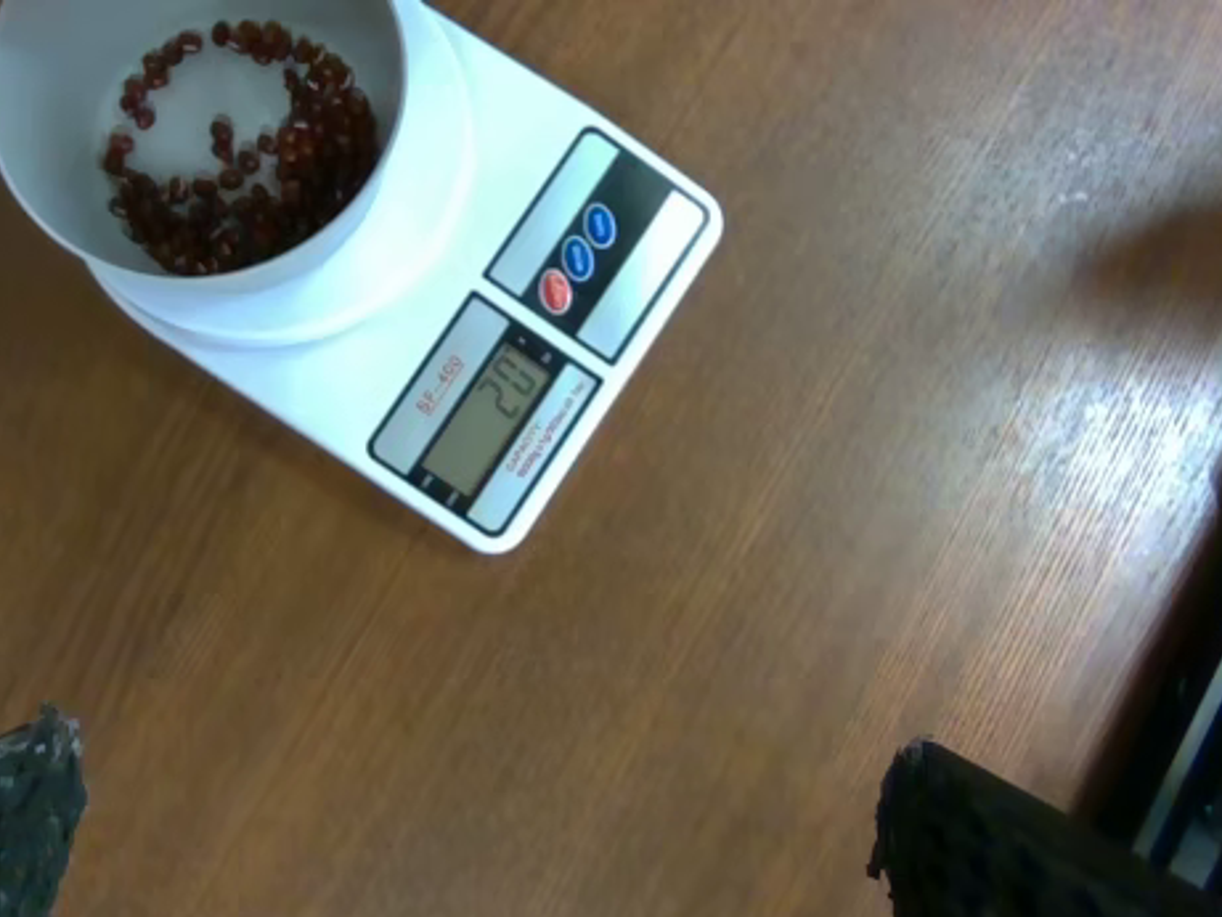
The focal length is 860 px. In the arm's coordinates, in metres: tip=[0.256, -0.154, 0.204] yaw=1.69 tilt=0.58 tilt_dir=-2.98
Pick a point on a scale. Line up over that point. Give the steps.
Scale: at (444, 353)
Where the gripper would land: (507, 648)
Offset right in the picture ≈ -0.022 m
Offset up in the picture ≈ 0.101 m
Picture right, in the arm's axes = (cos(yaw), sin(yaw)) = (cos(1.69), sin(1.69)) = (-0.119, 0.993)
Picture up, in the arm's axes = (-sin(yaw), cos(yaw)) = (-0.993, -0.119)
Move = offset right × picture right + offset up × picture up = -0.022 × (-0.119, 0.993) + 0.101 × (-0.993, -0.119) = (-0.098, -0.034) m
Target = tip + move = (0.256, -0.154) + (-0.098, -0.034) = (0.158, -0.188) m
Length of the move = √((-0.098)² + (-0.034)²) = 0.104 m
Lined up already (within 0.02 m)? 0.104 ≥ 0.02, so no
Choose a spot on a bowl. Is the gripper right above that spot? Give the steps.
Bowl: at (64, 43)
Where the gripper would land: (507, 648)
Offset right in the picture ≈ -0.135 m
Offset up in the picture ≈ 0.184 m
Picture right, in the arm's axes = (cos(yaw), sin(yaw)) = (cos(1.69), sin(1.69)) = (-0.119, 0.993)
Picture up, in the arm's axes = (-sin(yaw), cos(yaw)) = (-0.993, -0.119)
Move = offset right × picture right + offset up × picture up = -0.135 × (-0.119, 0.993) + 0.184 × (-0.993, -0.119) = (-0.167, -0.156) m
Target = tip + move = (0.256, -0.154) + (-0.167, -0.156) = (0.089, -0.310) m
Length of the move = √((-0.167)² + (-0.156)²) = 0.229 m
Lined up (within 0.02 m)? 0.229 ≥ 0.02, so no
